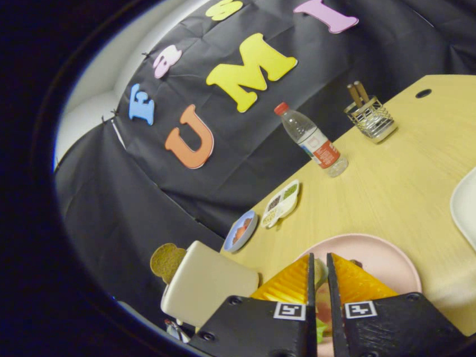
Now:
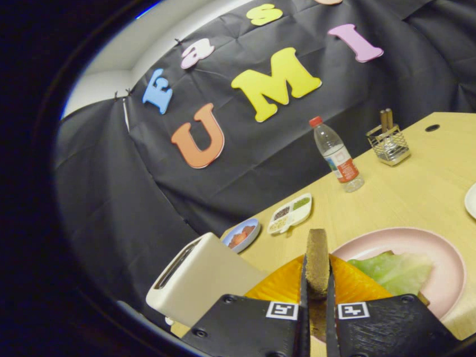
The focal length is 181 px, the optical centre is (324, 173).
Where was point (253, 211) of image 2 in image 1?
[255, 201]
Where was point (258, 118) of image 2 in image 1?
[240, 109]
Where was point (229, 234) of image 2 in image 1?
[233, 229]
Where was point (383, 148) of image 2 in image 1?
[365, 124]
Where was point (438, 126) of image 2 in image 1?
[429, 91]
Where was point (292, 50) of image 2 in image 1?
[259, 35]
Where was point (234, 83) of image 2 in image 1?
[208, 81]
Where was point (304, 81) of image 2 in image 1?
[278, 62]
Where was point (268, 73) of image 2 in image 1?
[240, 63]
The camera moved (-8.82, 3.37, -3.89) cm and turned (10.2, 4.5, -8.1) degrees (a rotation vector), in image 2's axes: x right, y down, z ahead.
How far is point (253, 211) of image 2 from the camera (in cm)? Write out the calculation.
In image 1: (255, 201)
Lens distortion: too large to triangulate
Depth by eye ~ 87.0 cm
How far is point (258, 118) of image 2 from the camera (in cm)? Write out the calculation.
In image 1: (240, 109)
Lens distortion: too large to triangulate
Depth by eye ~ 77.7 cm
